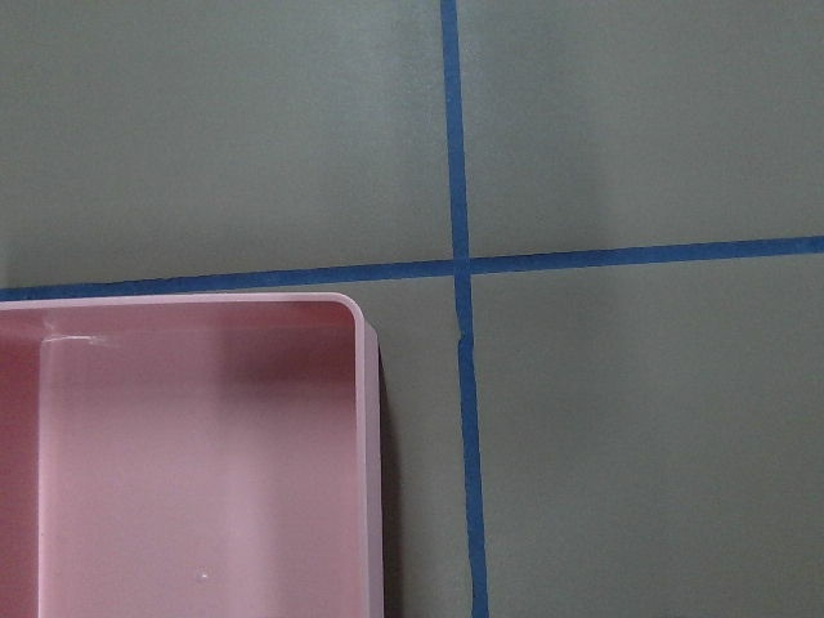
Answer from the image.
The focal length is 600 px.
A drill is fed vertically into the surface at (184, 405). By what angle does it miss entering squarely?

~0 deg

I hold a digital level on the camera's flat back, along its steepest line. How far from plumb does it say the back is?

~84 deg

